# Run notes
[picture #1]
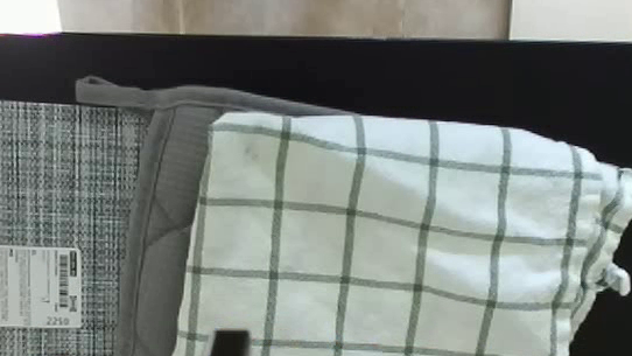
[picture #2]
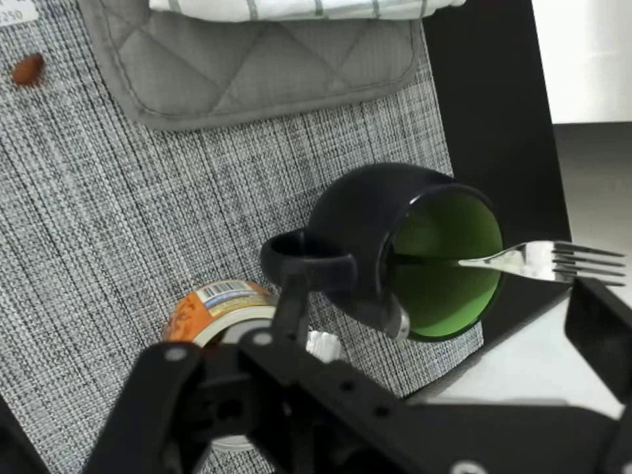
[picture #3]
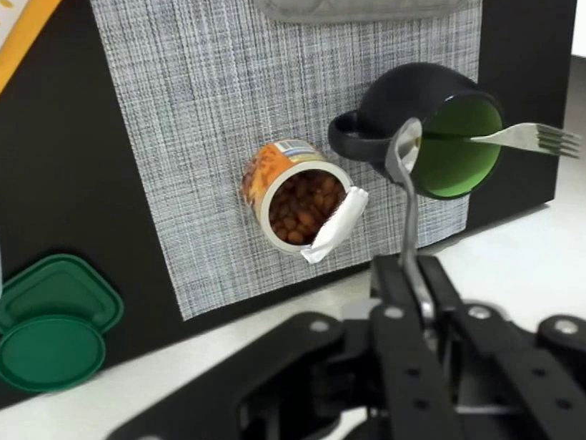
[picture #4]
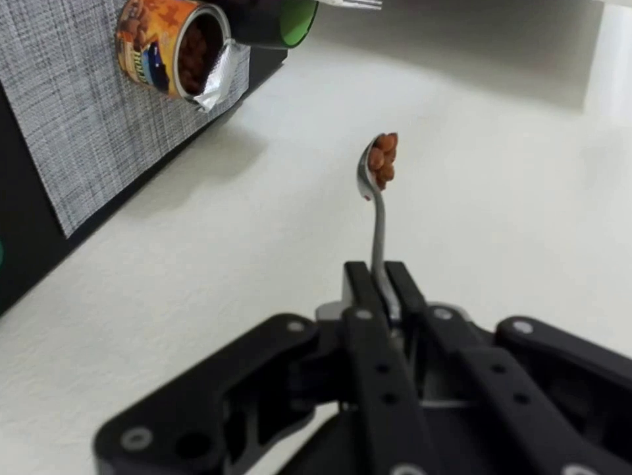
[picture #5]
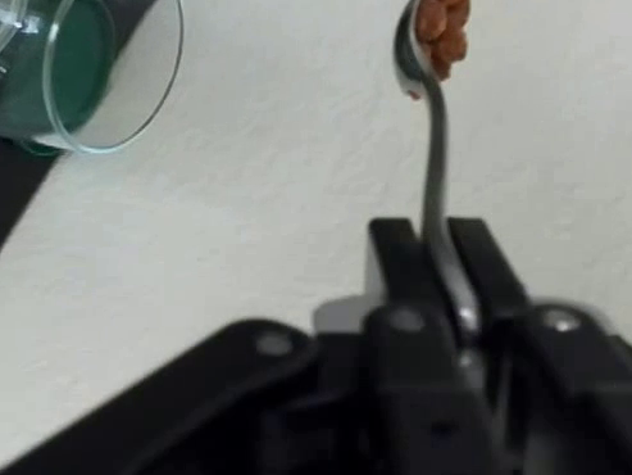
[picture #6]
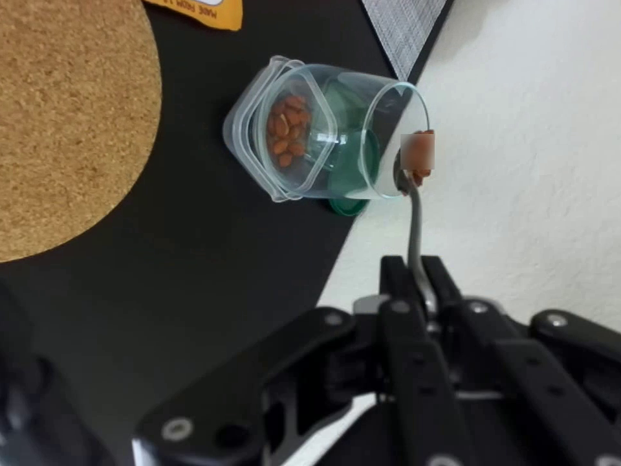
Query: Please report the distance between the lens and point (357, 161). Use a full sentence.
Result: Point (357, 161) is at a depth of 0.338 meters.
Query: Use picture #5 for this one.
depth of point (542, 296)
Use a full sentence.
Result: From the lens, point (542, 296) is about 0.430 meters away.
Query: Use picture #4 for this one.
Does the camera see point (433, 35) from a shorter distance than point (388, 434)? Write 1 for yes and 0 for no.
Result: 0
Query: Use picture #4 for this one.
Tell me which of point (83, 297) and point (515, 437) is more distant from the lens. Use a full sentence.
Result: For point (83, 297) versus point (515, 437), the deeper object is point (83, 297).
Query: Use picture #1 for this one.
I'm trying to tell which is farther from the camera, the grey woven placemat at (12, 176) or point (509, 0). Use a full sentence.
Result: Between point (509, 0) and the grey woven placemat at (12, 176), the one that lies farther from the camera is point (509, 0).
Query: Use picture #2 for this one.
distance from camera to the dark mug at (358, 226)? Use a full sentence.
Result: Looking through the camera, the dark mug at (358, 226) is about 0.248 meters away.
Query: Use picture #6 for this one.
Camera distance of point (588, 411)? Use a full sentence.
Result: The picture puts point (588, 411) at a depth of 0.080 meters.
